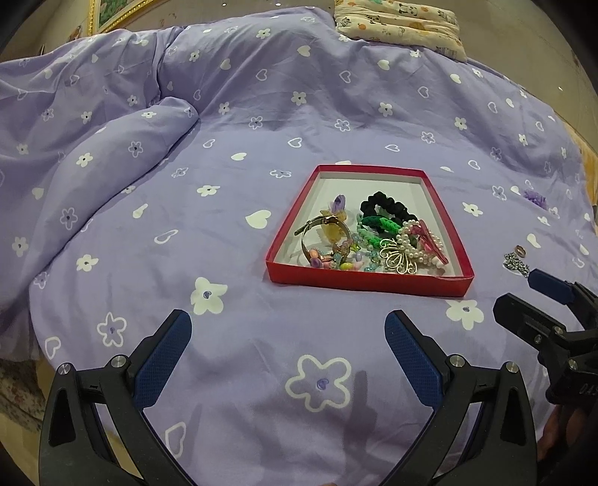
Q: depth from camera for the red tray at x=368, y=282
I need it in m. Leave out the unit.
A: 0.199
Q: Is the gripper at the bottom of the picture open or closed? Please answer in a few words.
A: It is open.
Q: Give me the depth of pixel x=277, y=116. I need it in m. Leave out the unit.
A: 0.559
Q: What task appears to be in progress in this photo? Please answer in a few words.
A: Sorting jewellery and hair accessories
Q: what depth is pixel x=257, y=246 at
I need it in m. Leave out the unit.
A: 0.281
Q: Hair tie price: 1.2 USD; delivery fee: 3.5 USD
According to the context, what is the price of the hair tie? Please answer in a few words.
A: 1.2 USD
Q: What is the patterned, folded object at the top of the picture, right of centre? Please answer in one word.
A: Pillow
